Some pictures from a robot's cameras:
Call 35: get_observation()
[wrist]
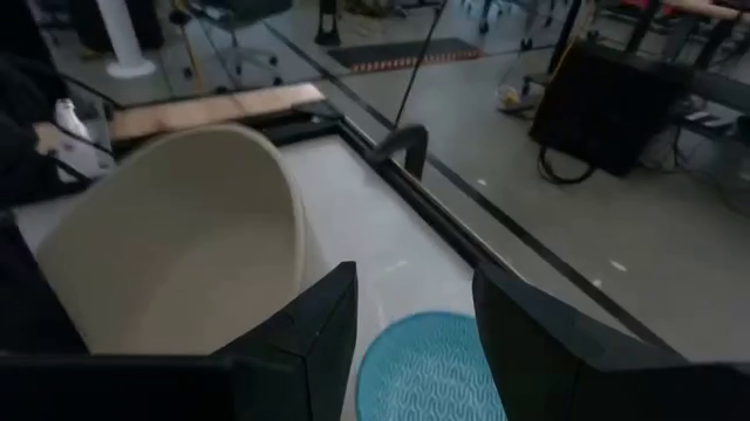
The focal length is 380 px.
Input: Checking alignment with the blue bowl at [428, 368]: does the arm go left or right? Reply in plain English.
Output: The blue bowl at [428, 368]? right.
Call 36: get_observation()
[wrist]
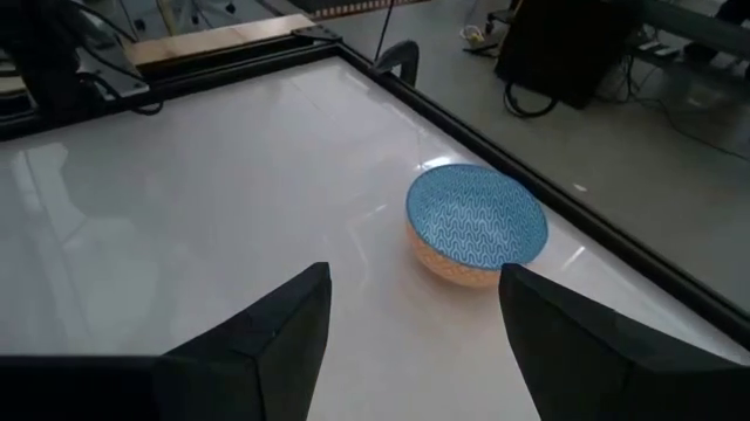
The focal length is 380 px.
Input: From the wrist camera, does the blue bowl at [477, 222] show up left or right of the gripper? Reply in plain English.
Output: Right!
